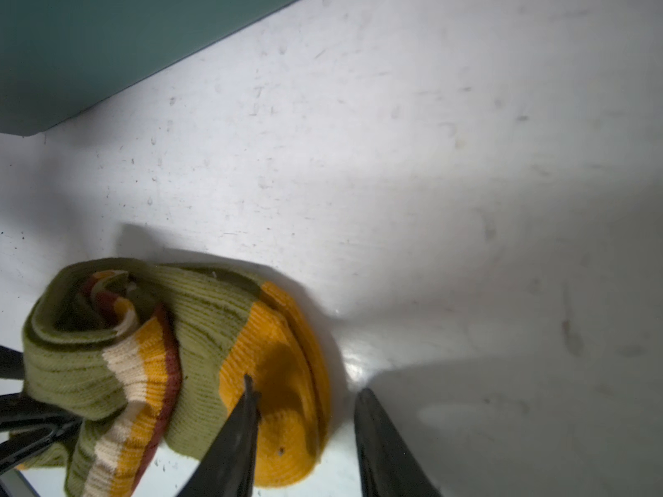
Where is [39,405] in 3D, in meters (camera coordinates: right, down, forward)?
(-0.129, 0.065, 0.112)

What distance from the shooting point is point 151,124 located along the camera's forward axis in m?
0.12

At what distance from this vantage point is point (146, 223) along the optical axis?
130 mm

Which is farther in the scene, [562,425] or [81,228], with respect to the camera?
[81,228]

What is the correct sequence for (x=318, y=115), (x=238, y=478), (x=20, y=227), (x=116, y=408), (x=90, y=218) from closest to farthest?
1. (x=238, y=478)
2. (x=318, y=115)
3. (x=116, y=408)
4. (x=90, y=218)
5. (x=20, y=227)

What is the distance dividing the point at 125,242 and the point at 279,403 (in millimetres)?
114

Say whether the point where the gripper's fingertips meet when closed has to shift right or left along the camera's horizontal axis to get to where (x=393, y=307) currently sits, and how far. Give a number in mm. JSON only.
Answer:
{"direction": "right", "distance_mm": 29}

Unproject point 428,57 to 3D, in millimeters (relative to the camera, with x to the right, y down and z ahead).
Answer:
(26, -49, 77)

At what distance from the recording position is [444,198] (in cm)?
8.0

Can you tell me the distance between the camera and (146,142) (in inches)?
4.92

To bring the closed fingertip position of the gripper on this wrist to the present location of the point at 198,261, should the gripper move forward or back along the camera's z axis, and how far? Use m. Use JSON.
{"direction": "forward", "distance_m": 0.025}

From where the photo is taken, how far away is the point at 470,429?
85mm

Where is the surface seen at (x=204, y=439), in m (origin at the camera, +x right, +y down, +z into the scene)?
(-0.057, 0.080, 0.121)

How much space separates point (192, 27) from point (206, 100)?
0.87 inches

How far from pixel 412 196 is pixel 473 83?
3.0 centimetres

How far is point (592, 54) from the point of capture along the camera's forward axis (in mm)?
67

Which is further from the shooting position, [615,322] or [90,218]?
[90,218]

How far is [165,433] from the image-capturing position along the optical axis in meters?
0.13

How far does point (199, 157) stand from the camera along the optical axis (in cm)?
11.1

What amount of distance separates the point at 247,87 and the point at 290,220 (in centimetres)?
4.9

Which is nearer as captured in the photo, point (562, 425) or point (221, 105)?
point (562, 425)

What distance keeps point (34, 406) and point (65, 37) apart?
5.56 inches

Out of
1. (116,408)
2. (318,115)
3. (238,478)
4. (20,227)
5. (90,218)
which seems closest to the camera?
(238,478)

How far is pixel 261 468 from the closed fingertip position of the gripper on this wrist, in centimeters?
3.2

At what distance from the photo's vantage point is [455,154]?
78 mm

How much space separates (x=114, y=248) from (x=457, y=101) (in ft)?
0.56

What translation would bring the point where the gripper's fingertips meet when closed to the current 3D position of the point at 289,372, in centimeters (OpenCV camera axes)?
(-0.5, -0.9, 0.1)
